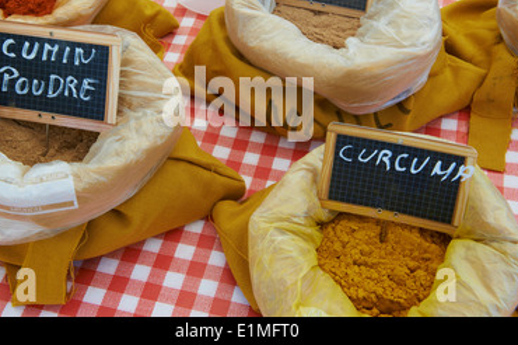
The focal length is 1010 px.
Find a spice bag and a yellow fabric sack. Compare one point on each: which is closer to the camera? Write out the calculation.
Spice bag: pixel (318, 295), depth: about 93.0 cm
Yellow fabric sack: pixel (398, 117), depth: about 113.6 cm
Depths: 93.0 < 113.6
Answer: spice bag
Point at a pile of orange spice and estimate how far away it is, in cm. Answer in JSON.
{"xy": [381, 262], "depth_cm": 97.1}
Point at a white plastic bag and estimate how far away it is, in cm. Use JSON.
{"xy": [363, 56], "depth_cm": 107.1}
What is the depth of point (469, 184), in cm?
98.0
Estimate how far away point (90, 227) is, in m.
1.023
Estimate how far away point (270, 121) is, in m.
1.140
